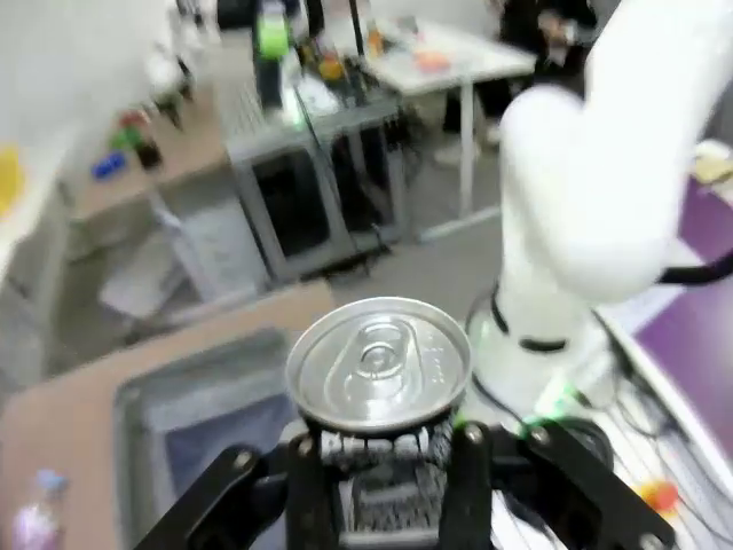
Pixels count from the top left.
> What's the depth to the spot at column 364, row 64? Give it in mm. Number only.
1521
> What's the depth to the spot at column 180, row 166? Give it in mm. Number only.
1259
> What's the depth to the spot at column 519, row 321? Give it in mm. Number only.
434
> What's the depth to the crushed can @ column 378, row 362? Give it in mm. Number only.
117
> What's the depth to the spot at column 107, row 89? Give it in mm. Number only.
2106
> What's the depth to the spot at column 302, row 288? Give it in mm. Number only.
583
